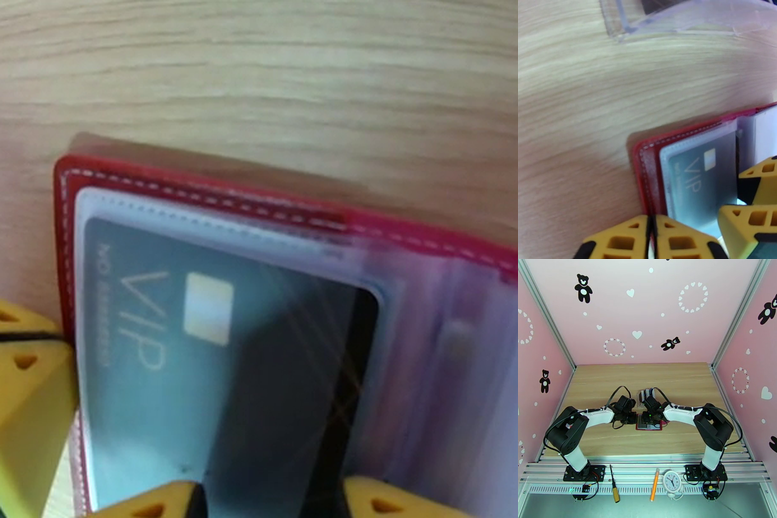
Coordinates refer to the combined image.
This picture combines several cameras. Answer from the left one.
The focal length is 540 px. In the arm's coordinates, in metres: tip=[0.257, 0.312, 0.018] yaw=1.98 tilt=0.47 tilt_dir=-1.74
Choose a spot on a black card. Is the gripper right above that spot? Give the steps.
Black card: at (293, 410)
Spot straight below the gripper: (271, 501)
Error right in the image ~ 0.004 m
Error up in the image ~ 0.021 m
Image right, in the arm's axes = (cos(yaw), sin(yaw)) = (cos(1.98), sin(1.98)) = (-0.398, 0.917)
Image up, in the arm's axes = (-sin(yaw), cos(yaw)) = (-0.917, -0.398)
Move = error right * image right + error up * image up = 0.004 * (-0.398, 0.917) + 0.021 * (-0.917, -0.398) = (-0.021, -0.005) m
New position = tip + move = (0.257, 0.312) + (-0.021, -0.005) = (0.236, 0.307) m
Length of the move = sqrt((-0.021)**2 + (-0.005)**2) = 0.022 m
Lined up (within 0.02 m)? 0.022 >= 0.02, so no
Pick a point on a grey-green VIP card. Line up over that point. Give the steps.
Grey-green VIP card: at (154, 346)
Spot straight below the gripper: (271, 501)
Error right in the image ~ -0.023 m
Error up in the image ~ 0.027 m
Image right, in the arm's axes = (cos(yaw), sin(yaw)) = (cos(1.98), sin(1.98)) = (-0.398, 0.917)
Image up, in the arm's axes = (-sin(yaw), cos(yaw)) = (-0.917, -0.398)
Move = error right * image right + error up * image up = -0.023 * (-0.398, 0.917) + 0.027 * (-0.917, -0.398) = (-0.016, -0.032) m
New position = tip + move = (0.257, 0.312) + (-0.016, -0.032) = (0.241, 0.280) m
Length of the move = sqrt((-0.016)**2 + (-0.032)**2) = 0.036 m
Lined up to begin with (within 0.02 m)? 0.036 >= 0.02, so no
